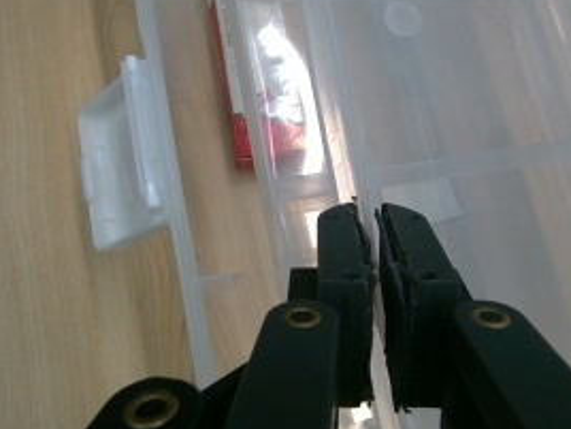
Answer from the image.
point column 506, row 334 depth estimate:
64 mm.
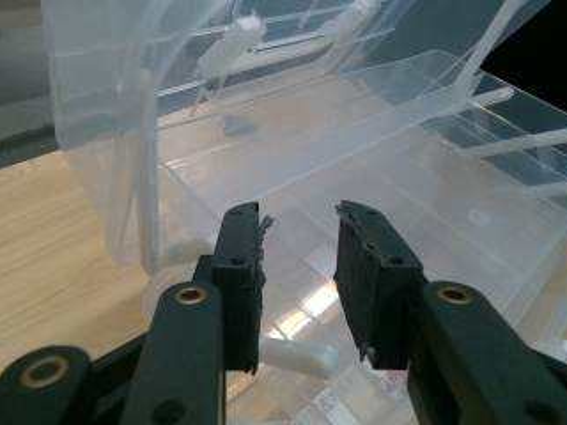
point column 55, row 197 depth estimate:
372 mm.
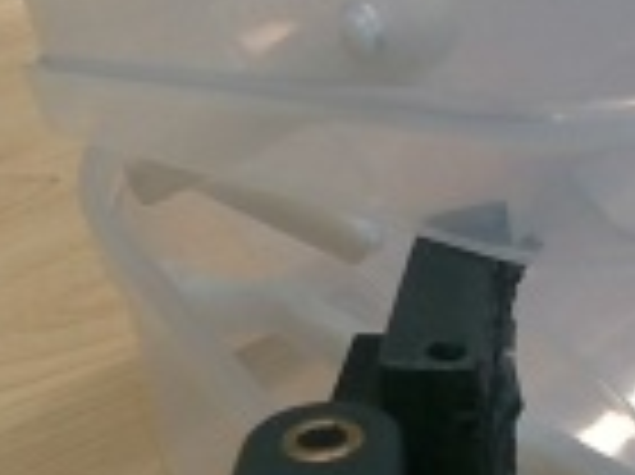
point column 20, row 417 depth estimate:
286 mm.
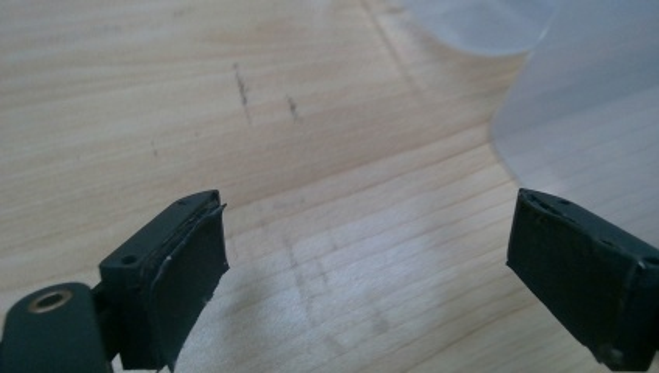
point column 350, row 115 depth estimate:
159 mm.
